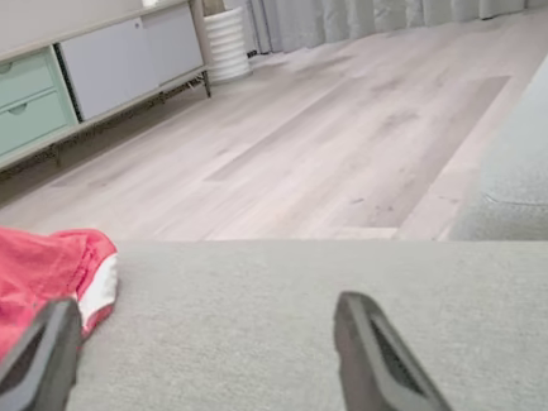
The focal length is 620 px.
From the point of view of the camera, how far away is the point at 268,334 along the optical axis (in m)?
0.343

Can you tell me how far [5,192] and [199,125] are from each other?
83.5 centimetres

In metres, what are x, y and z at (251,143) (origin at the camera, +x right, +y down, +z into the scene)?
(-0.085, -0.214, 2.217)

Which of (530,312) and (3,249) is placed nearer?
(530,312)

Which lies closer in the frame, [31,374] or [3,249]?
[31,374]

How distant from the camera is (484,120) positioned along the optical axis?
1.847 metres

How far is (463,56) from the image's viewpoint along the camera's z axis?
2728 millimetres

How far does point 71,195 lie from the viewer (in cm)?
210.6

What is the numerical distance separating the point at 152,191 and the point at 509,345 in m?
1.718

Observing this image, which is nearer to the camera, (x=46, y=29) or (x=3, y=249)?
(x=3, y=249)

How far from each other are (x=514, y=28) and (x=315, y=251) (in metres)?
2.882

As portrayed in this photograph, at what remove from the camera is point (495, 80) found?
225.4 centimetres

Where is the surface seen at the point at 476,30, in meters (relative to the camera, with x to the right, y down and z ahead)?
(0.951, -0.824, 3.190)

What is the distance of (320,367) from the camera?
0.305 m

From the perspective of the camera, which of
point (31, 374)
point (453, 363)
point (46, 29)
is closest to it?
point (31, 374)

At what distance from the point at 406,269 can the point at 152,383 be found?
0.172 meters

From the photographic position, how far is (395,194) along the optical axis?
1.495 meters

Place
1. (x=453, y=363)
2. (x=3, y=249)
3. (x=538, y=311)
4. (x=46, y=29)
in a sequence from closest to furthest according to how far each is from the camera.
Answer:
(x=453, y=363), (x=538, y=311), (x=3, y=249), (x=46, y=29)

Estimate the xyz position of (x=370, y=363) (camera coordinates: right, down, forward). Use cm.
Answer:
(1.3, 2.3, 8.9)

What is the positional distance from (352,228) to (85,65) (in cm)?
152.7

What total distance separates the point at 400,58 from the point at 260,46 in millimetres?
1358

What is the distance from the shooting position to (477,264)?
15.11 inches

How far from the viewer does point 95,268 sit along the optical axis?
44.7 centimetres
